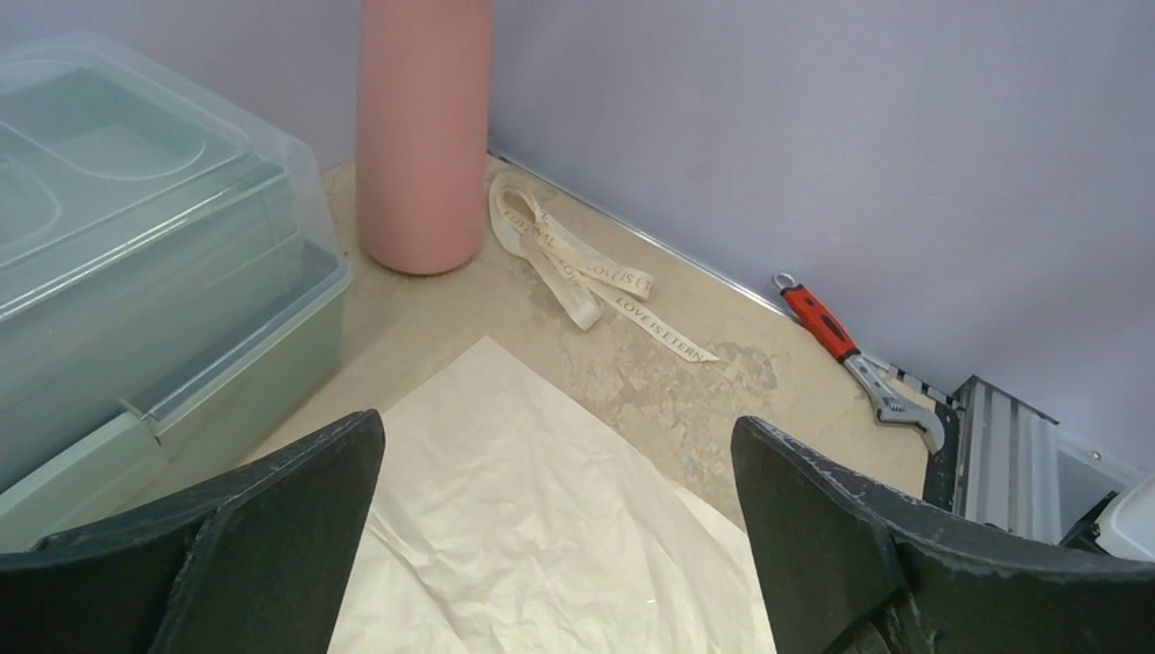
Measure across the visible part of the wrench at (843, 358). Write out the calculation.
Actual size ≈ 22.1 cm
Endpoints: (785, 301), (938, 450)
Apparent size = √((938 - 785)² + (450 - 301)²) = 214 px
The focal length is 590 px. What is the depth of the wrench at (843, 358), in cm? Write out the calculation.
Depth = focal length · actual size / apparent size = 590 · 22.1 / 214 = 60.9 cm
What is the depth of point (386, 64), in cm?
44.1
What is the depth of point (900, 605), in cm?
7.1
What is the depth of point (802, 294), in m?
0.688
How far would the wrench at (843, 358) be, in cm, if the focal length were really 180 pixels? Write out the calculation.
Depth = focal length · actual size / apparent size = 180 · 22.1 / 214 = 18.6 cm
